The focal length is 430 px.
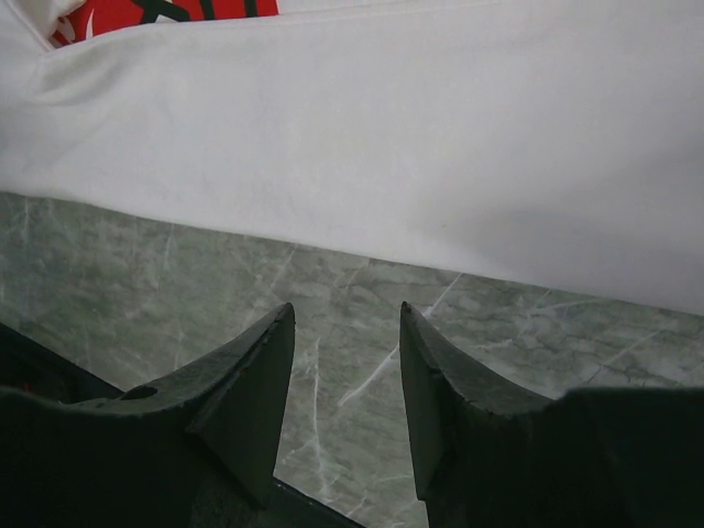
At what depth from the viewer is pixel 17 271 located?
0.377 meters

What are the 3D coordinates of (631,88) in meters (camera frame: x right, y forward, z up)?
(0.095, 0.150, 0.061)

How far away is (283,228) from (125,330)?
0.196m

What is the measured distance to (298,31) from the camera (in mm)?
187

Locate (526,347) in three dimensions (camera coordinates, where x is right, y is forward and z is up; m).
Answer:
(0.078, 0.204, -0.040)

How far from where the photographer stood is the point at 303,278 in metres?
0.245

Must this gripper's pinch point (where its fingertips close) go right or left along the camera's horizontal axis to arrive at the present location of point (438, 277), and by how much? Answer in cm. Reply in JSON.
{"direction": "right", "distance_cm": 4.3}

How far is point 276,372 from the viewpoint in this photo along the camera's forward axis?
0.393 feet

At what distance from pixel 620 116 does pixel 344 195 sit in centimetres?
11.8

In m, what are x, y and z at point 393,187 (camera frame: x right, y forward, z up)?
(0.015, 0.200, 0.034)

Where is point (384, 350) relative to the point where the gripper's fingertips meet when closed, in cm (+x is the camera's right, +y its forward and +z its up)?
(1.8, 9.1, -3.1)

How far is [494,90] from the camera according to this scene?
167 mm

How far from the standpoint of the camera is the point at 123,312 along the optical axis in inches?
13.08

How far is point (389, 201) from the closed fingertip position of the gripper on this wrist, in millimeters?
74

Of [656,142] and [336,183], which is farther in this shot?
[336,183]

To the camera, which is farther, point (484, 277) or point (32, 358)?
point (32, 358)

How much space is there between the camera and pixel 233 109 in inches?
8.50

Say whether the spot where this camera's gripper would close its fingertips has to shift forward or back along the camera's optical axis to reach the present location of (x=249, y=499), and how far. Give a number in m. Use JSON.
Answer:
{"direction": "back", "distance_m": 0.057}

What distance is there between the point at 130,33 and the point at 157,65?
1.9 centimetres

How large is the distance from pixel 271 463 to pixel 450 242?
0.407 ft

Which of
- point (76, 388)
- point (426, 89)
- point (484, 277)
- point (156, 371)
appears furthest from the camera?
point (76, 388)

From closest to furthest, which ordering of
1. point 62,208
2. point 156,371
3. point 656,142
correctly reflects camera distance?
point 656,142 < point 62,208 < point 156,371

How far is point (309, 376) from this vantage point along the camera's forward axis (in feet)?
0.898

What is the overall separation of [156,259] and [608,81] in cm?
27.2

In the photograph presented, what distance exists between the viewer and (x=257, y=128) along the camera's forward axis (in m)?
0.215

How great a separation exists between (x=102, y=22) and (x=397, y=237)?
195 mm
